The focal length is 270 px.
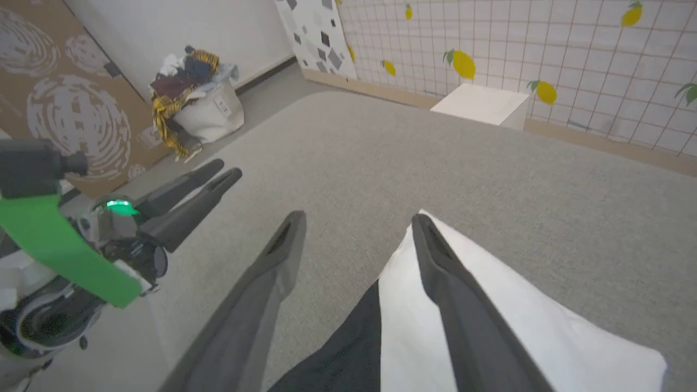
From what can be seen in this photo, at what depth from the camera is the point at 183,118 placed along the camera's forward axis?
131.4 cm

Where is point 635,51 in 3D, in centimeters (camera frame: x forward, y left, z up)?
(50.7, -58.2, 29.2)

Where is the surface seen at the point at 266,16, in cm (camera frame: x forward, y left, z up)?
(166.5, 51.4, 113.4)

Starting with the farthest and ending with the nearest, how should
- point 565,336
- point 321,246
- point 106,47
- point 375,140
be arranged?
point 106,47 > point 375,140 > point 321,246 > point 565,336

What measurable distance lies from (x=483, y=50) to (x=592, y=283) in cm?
75.3

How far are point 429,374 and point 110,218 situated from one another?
0.867ft

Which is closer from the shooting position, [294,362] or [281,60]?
[294,362]

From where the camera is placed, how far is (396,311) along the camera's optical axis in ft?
0.707

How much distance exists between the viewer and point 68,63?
1.066 metres

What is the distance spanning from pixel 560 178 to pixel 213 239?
431 mm

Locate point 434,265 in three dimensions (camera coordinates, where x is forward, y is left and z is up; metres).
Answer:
(0.083, -0.027, -0.022)

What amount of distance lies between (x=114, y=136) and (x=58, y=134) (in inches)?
8.22

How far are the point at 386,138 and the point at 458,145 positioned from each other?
0.105m

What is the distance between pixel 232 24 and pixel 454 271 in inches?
77.46

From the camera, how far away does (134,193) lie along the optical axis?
50.97 inches

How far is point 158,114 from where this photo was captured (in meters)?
1.222

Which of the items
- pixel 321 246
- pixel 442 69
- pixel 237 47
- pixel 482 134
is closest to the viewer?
pixel 321 246

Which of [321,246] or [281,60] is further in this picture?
[281,60]

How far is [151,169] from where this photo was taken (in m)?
1.442

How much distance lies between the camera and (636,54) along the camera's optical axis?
509 millimetres

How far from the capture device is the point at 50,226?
136mm

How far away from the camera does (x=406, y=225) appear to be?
28.3 cm

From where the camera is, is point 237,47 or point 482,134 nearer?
point 482,134
